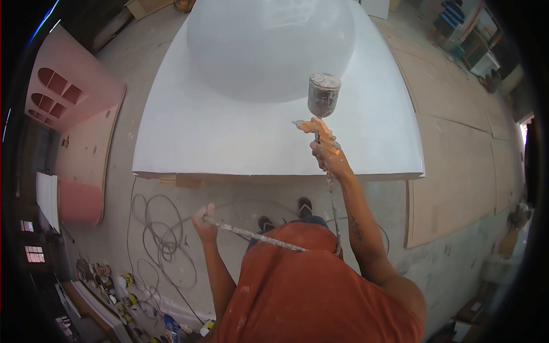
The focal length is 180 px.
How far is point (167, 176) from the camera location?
80.5cm

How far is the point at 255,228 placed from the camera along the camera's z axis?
1428 mm

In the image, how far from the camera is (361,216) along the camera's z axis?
1.303 ft

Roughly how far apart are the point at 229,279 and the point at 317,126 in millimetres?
486

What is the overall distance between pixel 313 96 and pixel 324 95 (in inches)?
1.24

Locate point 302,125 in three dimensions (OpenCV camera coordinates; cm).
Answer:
(8.0, -10.2, 45.0)

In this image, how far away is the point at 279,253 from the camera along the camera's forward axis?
0.399m

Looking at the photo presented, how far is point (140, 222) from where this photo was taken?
153.8cm

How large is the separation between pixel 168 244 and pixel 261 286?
66.36 inches

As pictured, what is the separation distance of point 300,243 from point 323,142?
0.980ft

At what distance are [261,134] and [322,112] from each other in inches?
12.12

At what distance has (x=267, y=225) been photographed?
4.528 ft

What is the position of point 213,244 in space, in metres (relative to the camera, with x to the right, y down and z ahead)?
(-0.164, 0.225, 0.439)

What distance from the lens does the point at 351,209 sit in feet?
1.363

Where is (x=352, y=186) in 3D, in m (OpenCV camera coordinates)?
(0.204, 0.057, 0.407)

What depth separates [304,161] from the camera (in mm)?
687

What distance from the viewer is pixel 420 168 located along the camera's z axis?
2.135 feet
